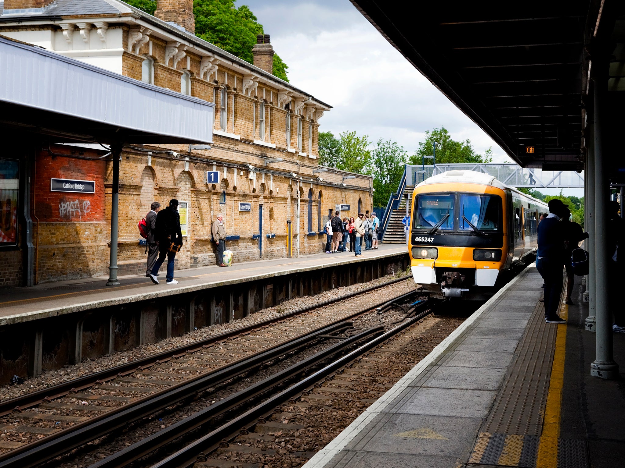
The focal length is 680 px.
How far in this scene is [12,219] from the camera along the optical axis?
14.2 m

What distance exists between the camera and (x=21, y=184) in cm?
1436

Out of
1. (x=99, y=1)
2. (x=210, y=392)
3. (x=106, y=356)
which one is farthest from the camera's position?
(x=99, y=1)

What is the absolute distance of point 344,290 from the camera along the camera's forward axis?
22.1 m

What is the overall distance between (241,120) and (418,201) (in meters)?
11.4

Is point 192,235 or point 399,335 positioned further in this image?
point 192,235

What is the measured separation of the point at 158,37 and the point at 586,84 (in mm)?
13990

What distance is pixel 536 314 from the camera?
11.4m

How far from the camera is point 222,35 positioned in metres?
39.7

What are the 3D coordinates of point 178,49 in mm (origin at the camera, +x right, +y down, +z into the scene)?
(-3948, -5451, 20141)

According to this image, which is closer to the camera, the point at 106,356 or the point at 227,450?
the point at 227,450

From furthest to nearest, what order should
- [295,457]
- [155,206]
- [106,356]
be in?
1. [155,206]
2. [106,356]
3. [295,457]

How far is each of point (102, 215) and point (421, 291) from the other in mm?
8626

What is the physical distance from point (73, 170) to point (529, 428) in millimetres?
13455

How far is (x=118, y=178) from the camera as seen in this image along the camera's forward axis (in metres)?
14.5

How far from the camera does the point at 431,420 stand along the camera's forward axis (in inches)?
211

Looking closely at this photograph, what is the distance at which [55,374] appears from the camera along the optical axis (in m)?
10.0

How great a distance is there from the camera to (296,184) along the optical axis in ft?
100

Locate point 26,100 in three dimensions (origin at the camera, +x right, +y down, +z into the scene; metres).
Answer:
(-4.17, -1.95, 9.97)

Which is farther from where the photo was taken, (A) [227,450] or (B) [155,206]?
(B) [155,206]

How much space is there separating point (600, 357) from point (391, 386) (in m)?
3.04

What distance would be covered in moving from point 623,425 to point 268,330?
899 centimetres

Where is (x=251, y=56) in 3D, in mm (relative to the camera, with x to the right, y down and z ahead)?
(-3743, -10965, 42188)
